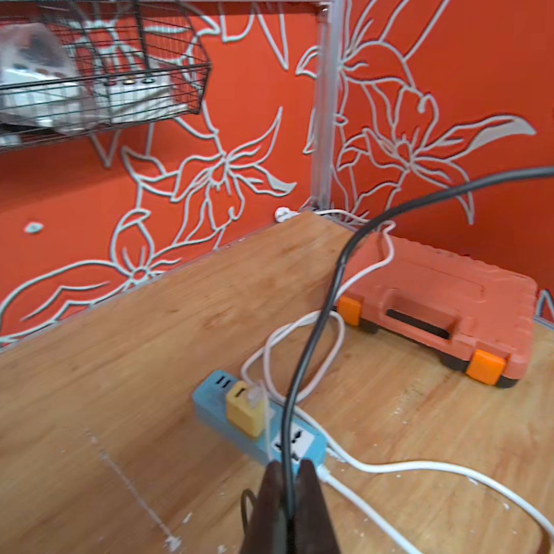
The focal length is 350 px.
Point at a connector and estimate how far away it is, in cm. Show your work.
Location: (243, 400)
Edge pixels: (227, 392), (265, 421)
Apparent span = √((265 − 227)² + (421 − 392)²) = 48 px
True span ≈ 4.6 cm
Depth = focal length × true span / apparent span = 350 × 4.6 / 48 = 33.5 cm
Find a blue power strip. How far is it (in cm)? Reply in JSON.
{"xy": [308, 441], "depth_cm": 35.9}
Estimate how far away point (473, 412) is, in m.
0.418
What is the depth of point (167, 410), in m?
0.421
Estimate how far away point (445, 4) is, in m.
0.549
